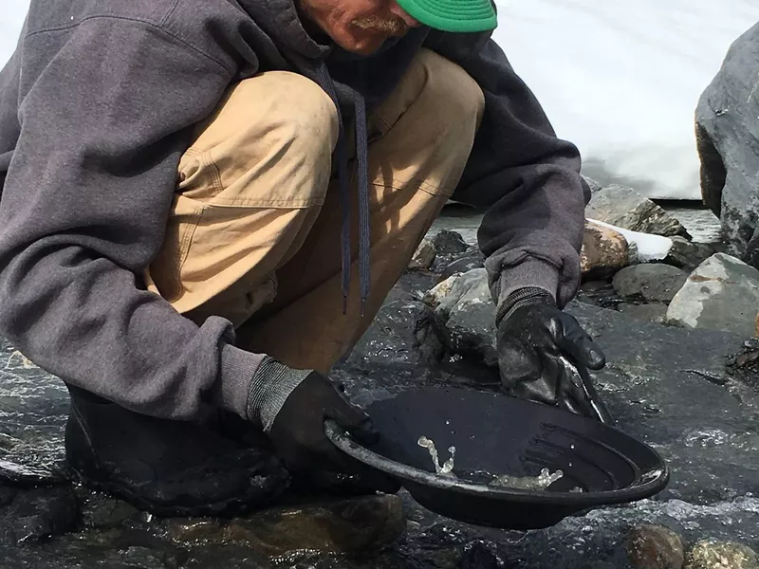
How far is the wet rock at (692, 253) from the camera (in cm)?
395.5
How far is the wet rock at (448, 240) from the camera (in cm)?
381.4
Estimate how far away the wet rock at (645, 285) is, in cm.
359.0
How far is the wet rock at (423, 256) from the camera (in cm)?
360.2
